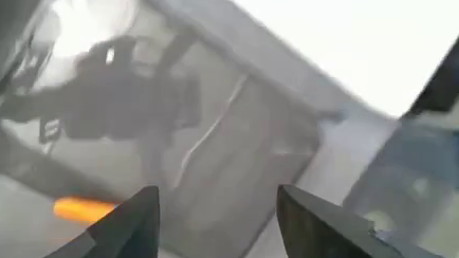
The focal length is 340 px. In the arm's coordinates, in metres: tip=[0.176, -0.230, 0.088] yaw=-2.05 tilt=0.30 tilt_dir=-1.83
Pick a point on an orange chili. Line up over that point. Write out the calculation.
Orange chili: pixel (86, 207)
Spot straight below the gripper: (156, 133)
Error right in the picture ≈ -0.041 m
Error up in the picture ≈ -0.034 m
Picture right, in the arm's axes = (cos(yaw), sin(yaw)) = (cos(-2.05), sin(-2.05)) = (-0.461, -0.887)
Picture up, in the arm's axes = (-sin(yaw), cos(yaw)) = (0.887, -0.461)
Move = error right × picture right + error up × picture up = -0.041 × (-0.461, -0.887) + (-0.034) × (0.887, -0.461) = (-0.011, 0.052) m
Target = tip + move = (0.176, -0.230) + (-0.011, 0.052) = (0.165, -0.178) m
Length of the move = √((-0.011)² + 0.052²) = 0.053 m
Lined up before moving (within 0.02 m)? 0.053 ≥ 0.02, so no
